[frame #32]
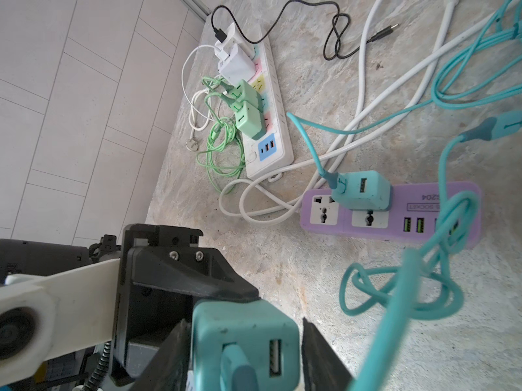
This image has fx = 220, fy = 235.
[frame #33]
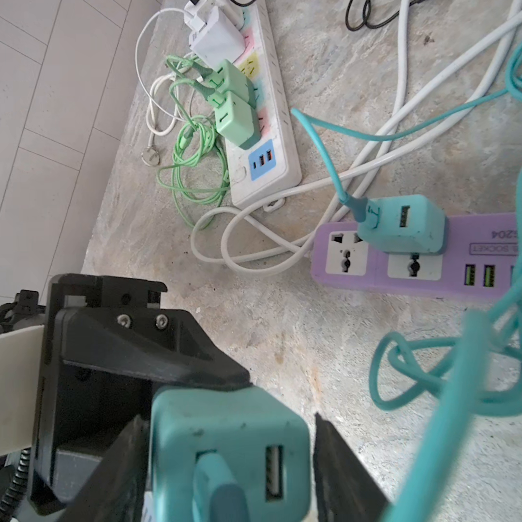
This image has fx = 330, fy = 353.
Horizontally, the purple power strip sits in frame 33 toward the right.
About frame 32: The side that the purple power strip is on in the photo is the right.
